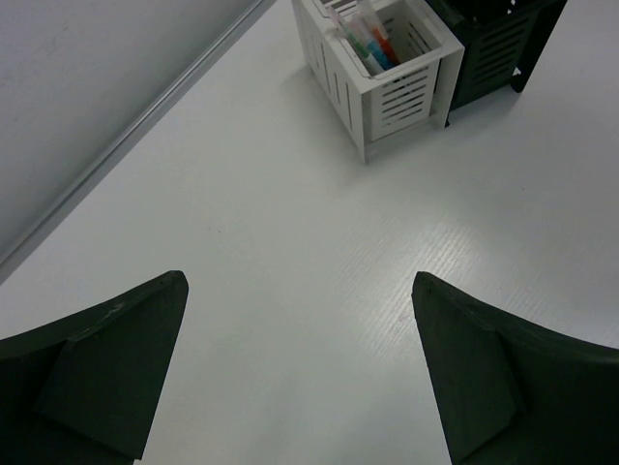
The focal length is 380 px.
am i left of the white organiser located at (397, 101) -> yep
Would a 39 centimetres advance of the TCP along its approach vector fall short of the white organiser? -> nope
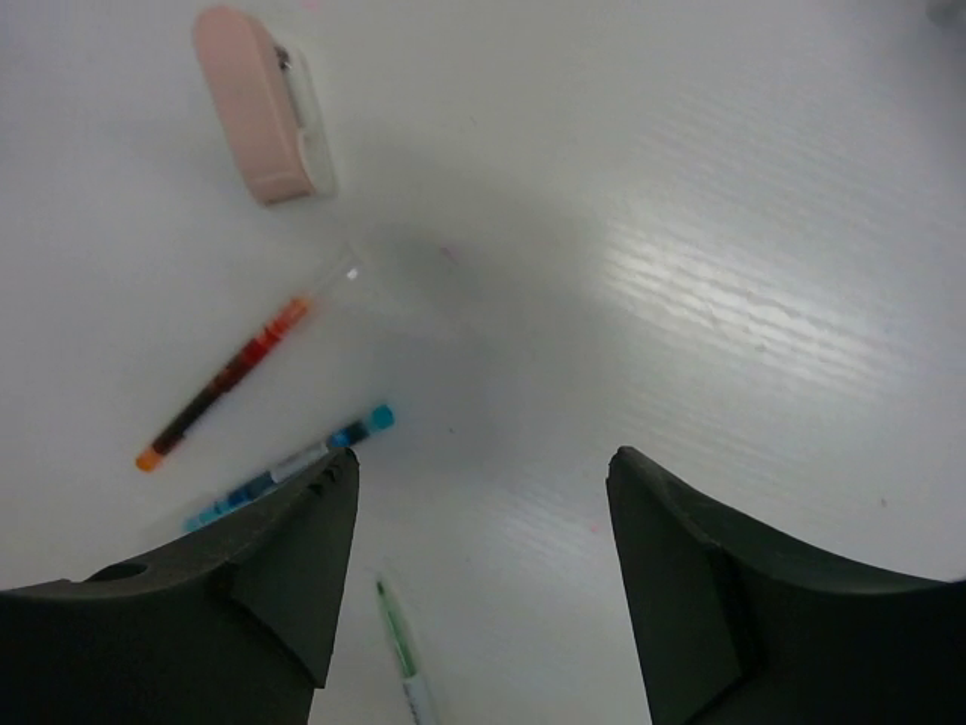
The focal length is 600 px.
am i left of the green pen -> nope
